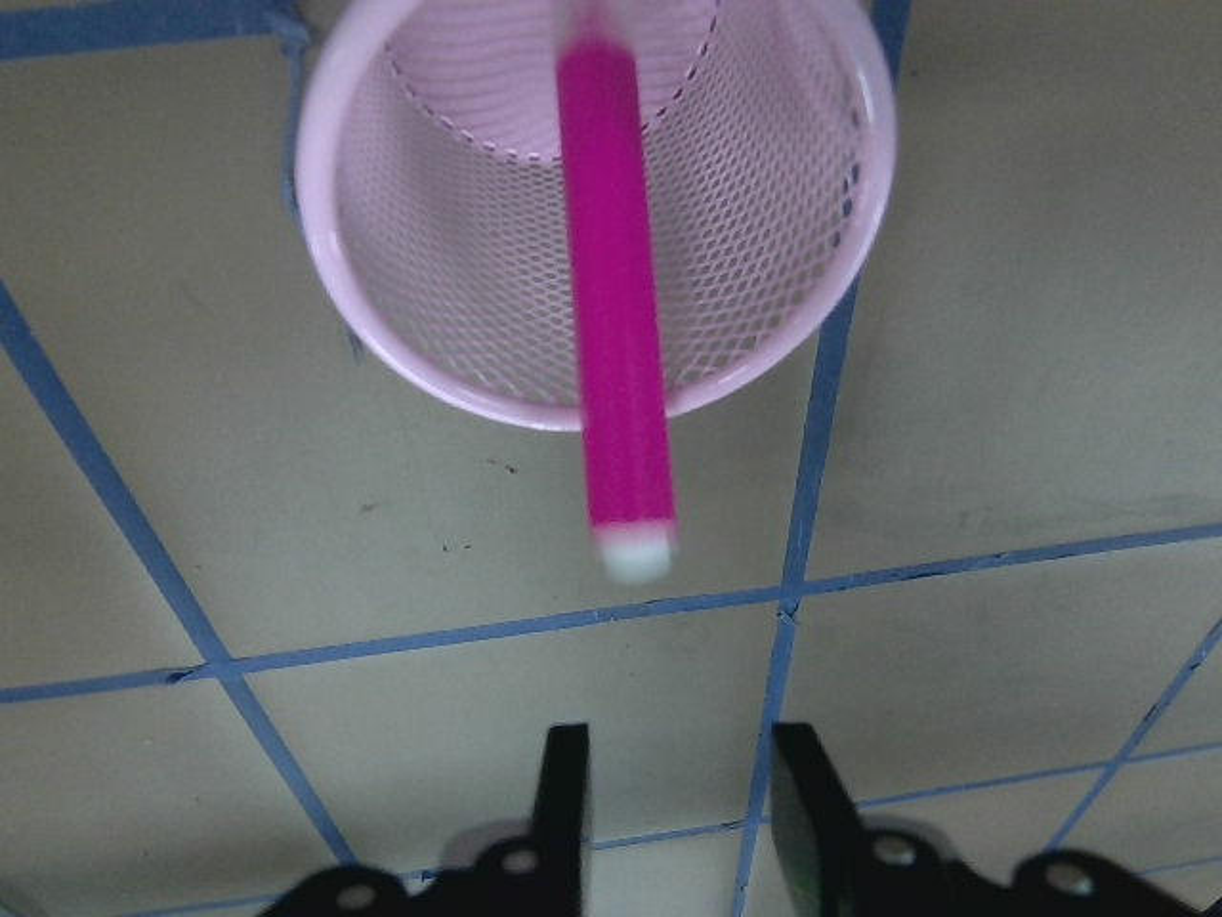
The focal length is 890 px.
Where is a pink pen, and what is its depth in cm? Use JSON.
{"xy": [631, 495], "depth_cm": 15.0}
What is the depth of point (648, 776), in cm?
48.9
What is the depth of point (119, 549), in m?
0.312
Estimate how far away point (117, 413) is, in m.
0.271
